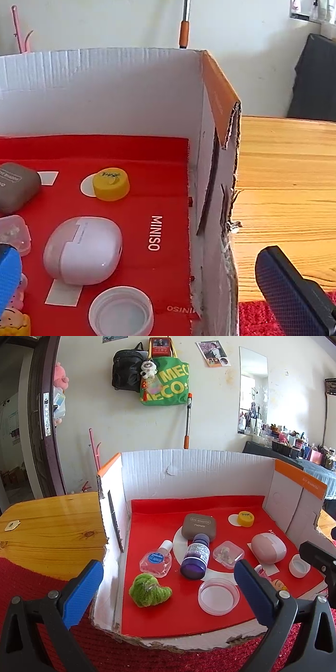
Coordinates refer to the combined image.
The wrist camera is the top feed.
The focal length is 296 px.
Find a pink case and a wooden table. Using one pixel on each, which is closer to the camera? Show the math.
Pink case: at (83, 249), depth ≈ 16.6 cm
Wooden table: at (321, 188), depth ≈ 25.4 cm
Depths: 16.6 < 25.4
Answer: pink case
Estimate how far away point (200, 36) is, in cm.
99.3
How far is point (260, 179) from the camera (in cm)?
26.9
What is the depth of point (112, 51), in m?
0.227
